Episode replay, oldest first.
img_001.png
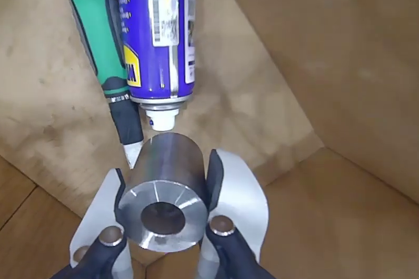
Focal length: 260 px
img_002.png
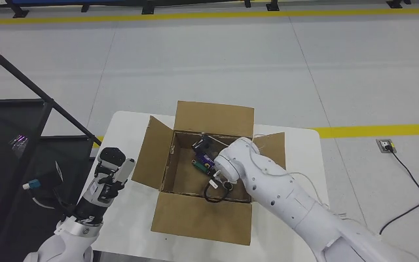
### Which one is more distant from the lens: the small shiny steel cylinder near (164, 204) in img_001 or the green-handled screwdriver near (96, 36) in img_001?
The green-handled screwdriver

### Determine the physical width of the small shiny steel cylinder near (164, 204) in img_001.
3.3 cm

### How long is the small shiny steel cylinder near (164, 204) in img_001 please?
5.7 cm

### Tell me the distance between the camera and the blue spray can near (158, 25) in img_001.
14.2 cm

